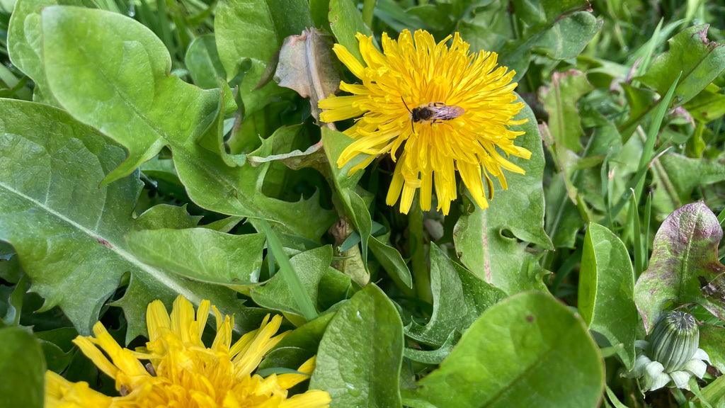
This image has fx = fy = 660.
Can you see whether the flower stem at [418, 252] or the bee at [433, 112] is farther from the camera? Answer in a sentence.

I'd go with the flower stem.

How far does the curled leaf at [308, 66] sit from the lobed leaf at [157, 112]? Tell me briefly.

Looks like 3.3 cm.

What depth would a depth sensor at the camera report for the lobed leaf at [157, 112]? Tell me briefly.

12.8 cm from the camera.

So is the spot at [447, 1] further from the camera than 30 cm, would you say?

no

How far is it from the flower stem at [418, 252] over to the bee at [433, 112]? Tell me briefly.

Roughly 3.6 cm in a straight line.

Depth of the curled leaf at [308, 66] from the viewer? Answer in a sentence.

Its depth is about 14.0 cm.

Depth of the closed flower bud from the viewer? Tell me briefly.

Estimated at 12.8 cm.

Let me know the depth of the spot at [472, 193]. Tell me briefly.

13.6 cm.

